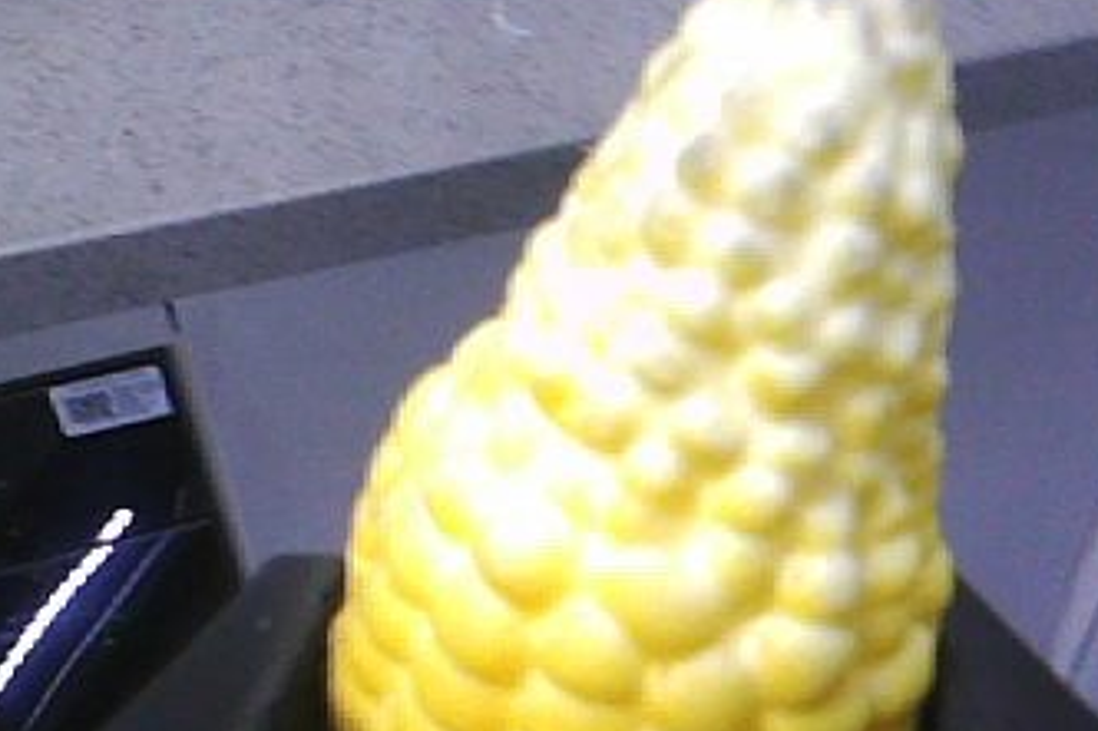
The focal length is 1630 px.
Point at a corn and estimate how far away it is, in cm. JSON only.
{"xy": [656, 567], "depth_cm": 9.1}
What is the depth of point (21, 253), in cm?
53.0
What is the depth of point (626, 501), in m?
0.092
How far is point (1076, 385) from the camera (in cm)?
84.4
